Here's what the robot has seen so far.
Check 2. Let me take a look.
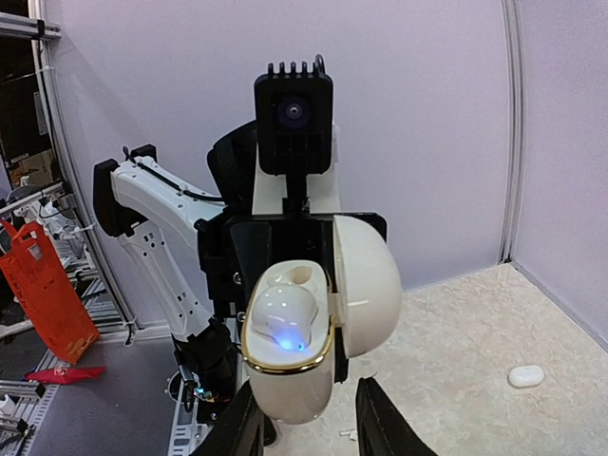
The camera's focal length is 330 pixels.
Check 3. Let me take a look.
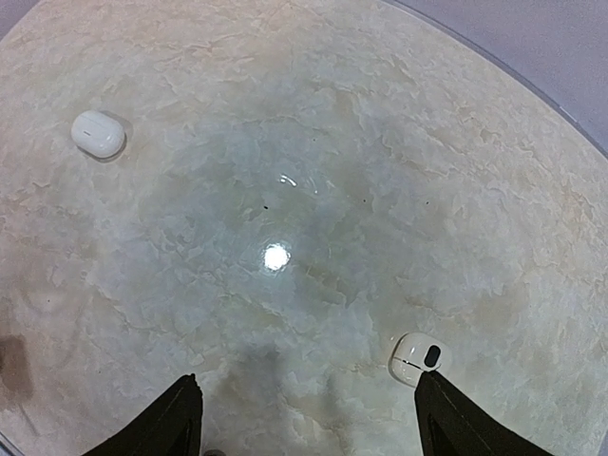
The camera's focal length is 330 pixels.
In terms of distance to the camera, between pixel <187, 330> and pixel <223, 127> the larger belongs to pixel <223, 127>.
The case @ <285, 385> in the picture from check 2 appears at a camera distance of 3 inches.
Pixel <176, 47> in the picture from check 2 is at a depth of 20 inches.
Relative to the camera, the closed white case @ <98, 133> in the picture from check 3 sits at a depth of 10 inches.
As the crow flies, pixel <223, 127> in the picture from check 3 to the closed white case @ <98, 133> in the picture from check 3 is 5 inches.
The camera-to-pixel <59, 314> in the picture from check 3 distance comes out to 9 inches.
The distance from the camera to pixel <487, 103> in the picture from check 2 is 25 inches.
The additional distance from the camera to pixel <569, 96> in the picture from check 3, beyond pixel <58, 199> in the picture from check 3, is 4 inches.
